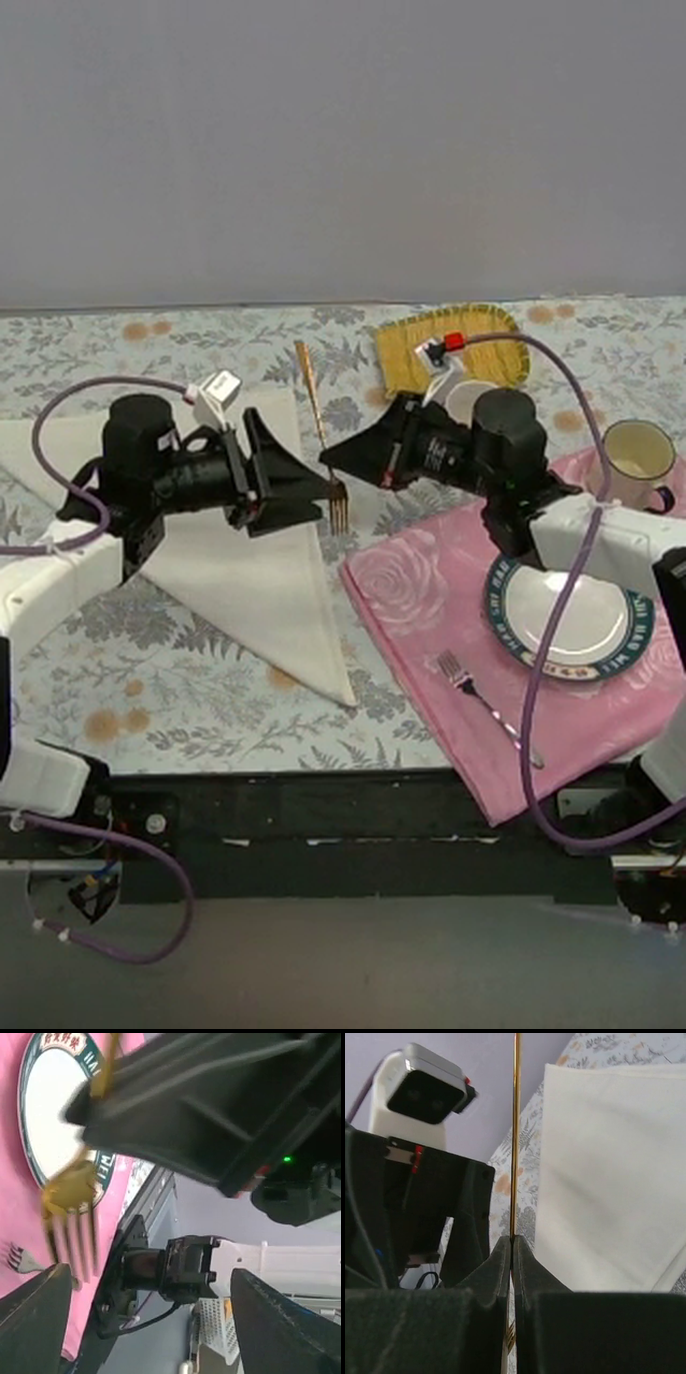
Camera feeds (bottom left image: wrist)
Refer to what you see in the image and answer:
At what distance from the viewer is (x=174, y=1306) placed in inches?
22.68

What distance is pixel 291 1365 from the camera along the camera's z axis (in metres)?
0.080

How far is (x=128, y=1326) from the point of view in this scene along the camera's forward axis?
2.037 ft

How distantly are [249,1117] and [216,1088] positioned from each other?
0.031m

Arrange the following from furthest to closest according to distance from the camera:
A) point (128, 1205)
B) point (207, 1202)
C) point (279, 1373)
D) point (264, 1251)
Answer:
point (207, 1202) → point (128, 1205) → point (264, 1251) → point (279, 1373)

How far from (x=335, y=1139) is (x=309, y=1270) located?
0.833ft

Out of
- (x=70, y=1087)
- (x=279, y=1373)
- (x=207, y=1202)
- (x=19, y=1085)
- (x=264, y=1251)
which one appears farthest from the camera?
(x=207, y=1202)

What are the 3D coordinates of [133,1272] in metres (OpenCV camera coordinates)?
(-0.051, 0.096, 0.582)

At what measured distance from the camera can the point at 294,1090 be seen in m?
0.165

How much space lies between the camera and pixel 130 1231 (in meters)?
0.638

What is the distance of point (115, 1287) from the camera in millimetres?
573

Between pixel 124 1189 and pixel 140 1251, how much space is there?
92 mm

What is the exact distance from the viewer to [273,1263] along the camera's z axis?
510 millimetres

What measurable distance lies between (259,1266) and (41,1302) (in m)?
0.436

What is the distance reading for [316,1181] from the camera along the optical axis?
294 millimetres

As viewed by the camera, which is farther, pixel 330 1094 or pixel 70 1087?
pixel 70 1087

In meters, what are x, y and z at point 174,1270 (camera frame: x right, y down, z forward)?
(0.005, 0.088, 0.555)

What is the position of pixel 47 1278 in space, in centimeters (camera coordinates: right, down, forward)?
(-3.6, 2.2, 12.3)

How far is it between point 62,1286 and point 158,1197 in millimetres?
653

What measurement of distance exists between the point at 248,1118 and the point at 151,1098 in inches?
2.39

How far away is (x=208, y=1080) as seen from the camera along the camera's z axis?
0.432ft

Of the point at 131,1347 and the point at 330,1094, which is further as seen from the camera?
the point at 131,1347

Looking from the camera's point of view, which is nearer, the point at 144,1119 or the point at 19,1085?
the point at 144,1119
